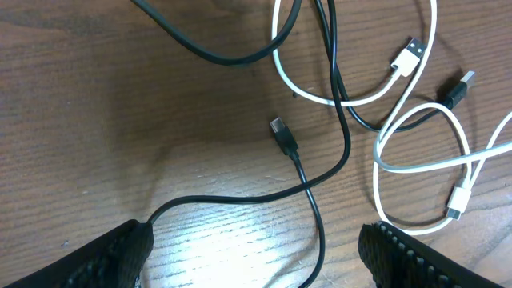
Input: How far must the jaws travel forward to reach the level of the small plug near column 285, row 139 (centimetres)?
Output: approx. 7.4 cm
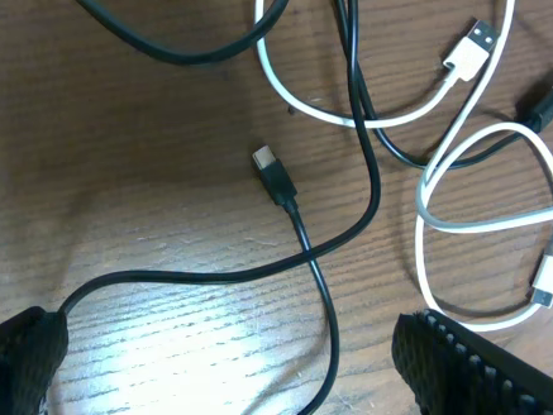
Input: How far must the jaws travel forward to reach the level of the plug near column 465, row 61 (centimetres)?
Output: approx. 11.3 cm
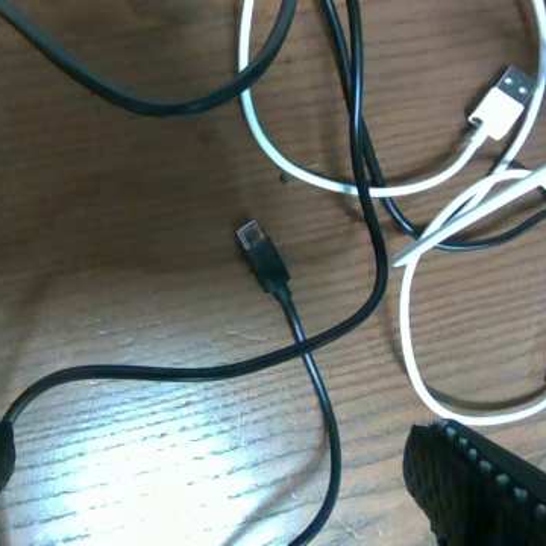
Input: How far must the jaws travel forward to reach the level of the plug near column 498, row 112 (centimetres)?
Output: approx. 11.4 cm
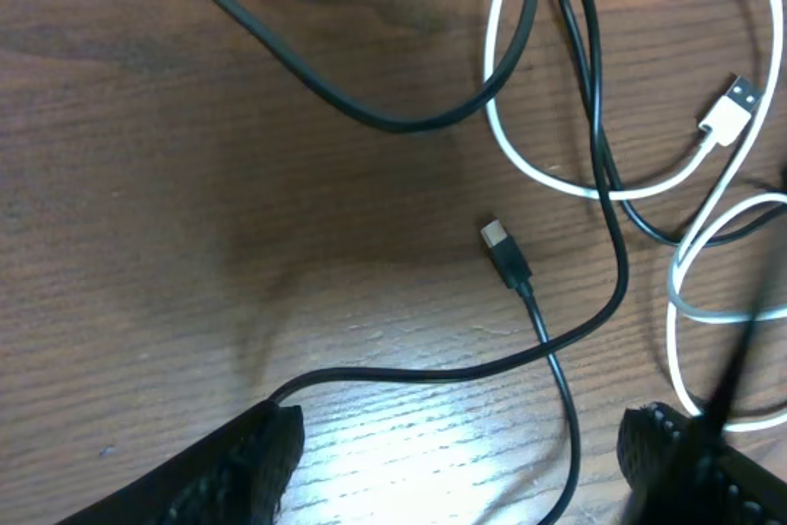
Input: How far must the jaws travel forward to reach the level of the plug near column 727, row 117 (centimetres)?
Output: approx. 11.5 cm
